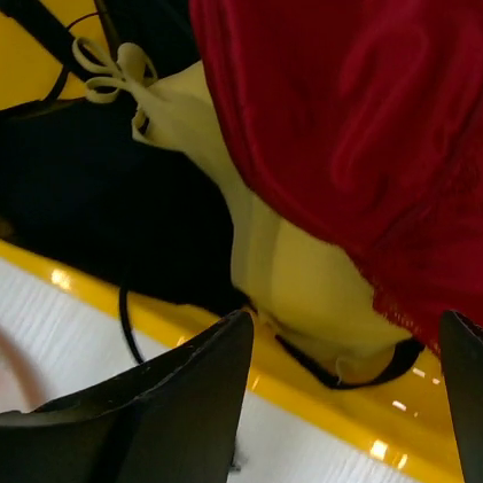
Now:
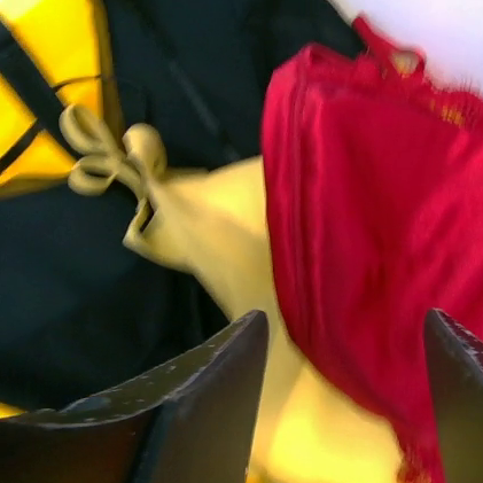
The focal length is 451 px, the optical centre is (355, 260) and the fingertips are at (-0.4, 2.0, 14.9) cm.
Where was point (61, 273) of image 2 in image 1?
[91, 166]
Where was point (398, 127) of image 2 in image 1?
out of view
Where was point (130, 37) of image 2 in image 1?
out of view
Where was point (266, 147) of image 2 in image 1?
[195, 24]
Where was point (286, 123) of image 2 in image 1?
out of view
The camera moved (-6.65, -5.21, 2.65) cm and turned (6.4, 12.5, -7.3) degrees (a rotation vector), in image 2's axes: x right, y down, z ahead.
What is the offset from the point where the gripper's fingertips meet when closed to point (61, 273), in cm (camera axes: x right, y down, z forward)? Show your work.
Same point in image 1: (91, 166)
Lens distortion: small
Without the rotation = (91, 166) rotated by (-6.4, -12.5, 7.3) degrees = (-40, 162)
Parallax in y = 162 - 273 = -111 px
Pixels from centre = 162 - 260 = -98 px
Depth = (focal length · move down - pixels from centre · move ahead) / parallax = (451 · (-5.21) - (-98) · 2.65) / (-111) = (-2349.71 - (-259.7)) / (-111) = -2090.01 / (-111) = 18.8 cm
Right of the camera ≈ -12.4 cm
Down from the camera ≈ 0.5 cm
Offset = (right, down, depth) - fingertips = (-12.4, 0.5, 18.8) - (-0.4, 2.0, 14.9) = (-12.0, -1.5, 3.9) cm
Between the fingers? no
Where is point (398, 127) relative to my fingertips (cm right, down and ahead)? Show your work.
Same point in image 1: out of view, so can't triangulate
Depth by eye ≈ 17.3 cm
Right of the camera = (x - centre x) · depth / focal length = (398 - 355) · 17.3 / 451 = 1.6 cm
Down from the camera = (y - centre y) · depth / focal length = (127 - 260) · 17.3 / 451 = -5.1 cm
Offset = (right, down, depth) - fingertips = (1.6, -5.1, 17.3) - (-0.4, 2.0, 14.9) = (2.0, -7.1, 2.4) cm
Between the fingers? no
